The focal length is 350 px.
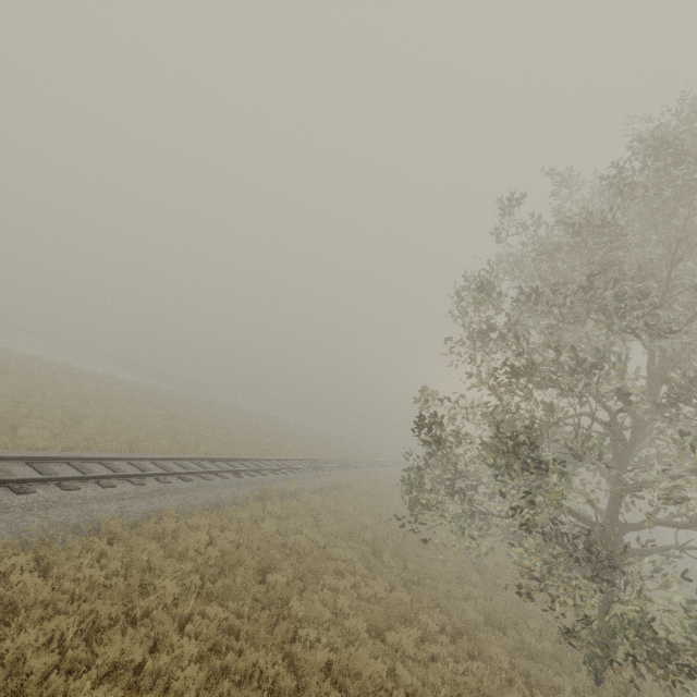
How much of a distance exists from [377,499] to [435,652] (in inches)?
574

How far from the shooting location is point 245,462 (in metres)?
19.6

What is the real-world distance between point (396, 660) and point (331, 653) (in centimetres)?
198

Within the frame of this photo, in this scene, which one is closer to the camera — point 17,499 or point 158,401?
point 17,499

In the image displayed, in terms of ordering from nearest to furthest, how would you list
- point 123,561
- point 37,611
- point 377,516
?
point 37,611 < point 123,561 < point 377,516

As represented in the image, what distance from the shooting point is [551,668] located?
9.72 m

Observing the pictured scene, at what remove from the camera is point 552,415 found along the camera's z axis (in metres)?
8.80

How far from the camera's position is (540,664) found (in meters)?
9.87

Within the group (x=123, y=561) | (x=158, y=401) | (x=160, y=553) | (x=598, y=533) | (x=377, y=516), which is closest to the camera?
(x=123, y=561)

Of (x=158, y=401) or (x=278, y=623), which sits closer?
(x=278, y=623)

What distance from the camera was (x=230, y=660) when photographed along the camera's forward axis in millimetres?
6449

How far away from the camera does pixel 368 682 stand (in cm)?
673

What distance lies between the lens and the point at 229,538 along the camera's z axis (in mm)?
10695

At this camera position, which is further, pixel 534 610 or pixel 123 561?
pixel 534 610

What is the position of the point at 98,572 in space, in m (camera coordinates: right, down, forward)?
(-5.12, 4.58, 7.13)

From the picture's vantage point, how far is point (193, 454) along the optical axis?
18.0 meters

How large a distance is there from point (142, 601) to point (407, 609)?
7.16 meters

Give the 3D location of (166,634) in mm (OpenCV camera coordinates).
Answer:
(-3304, 5178, 6312)

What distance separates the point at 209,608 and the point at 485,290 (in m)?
9.85

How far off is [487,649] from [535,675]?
1327 millimetres

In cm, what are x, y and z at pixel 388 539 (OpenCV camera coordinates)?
(181, 872, 1591)
